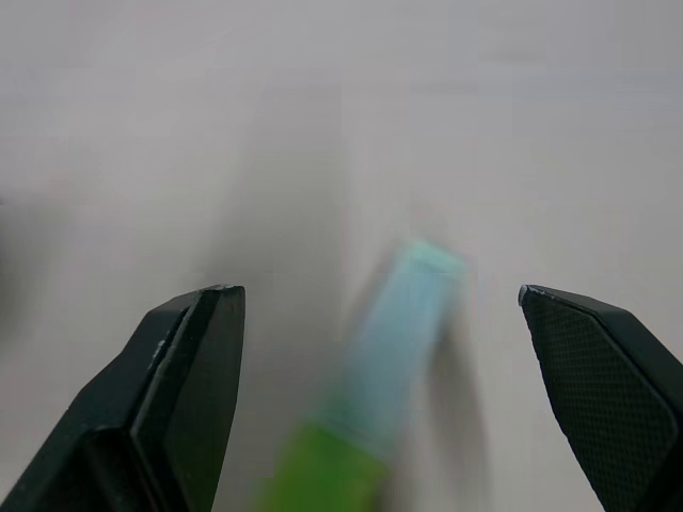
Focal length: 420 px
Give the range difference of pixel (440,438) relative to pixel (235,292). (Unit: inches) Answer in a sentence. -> The extra depth of pixel (440,438) over pixel (235,292) is 1.4 in.
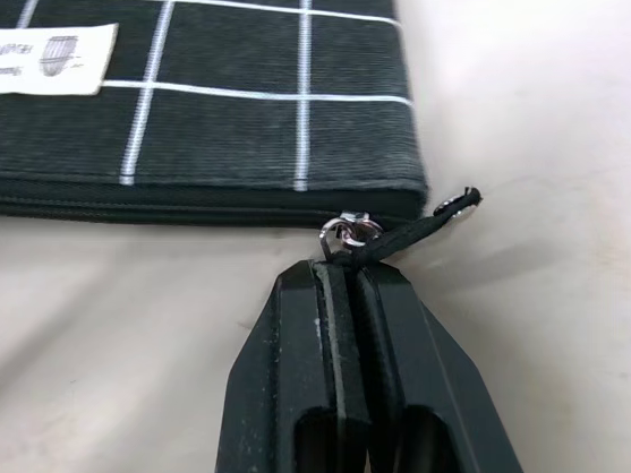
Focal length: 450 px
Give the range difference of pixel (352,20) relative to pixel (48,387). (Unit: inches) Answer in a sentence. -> The extra depth of pixel (352,20) over pixel (48,387) is 1.5 in.
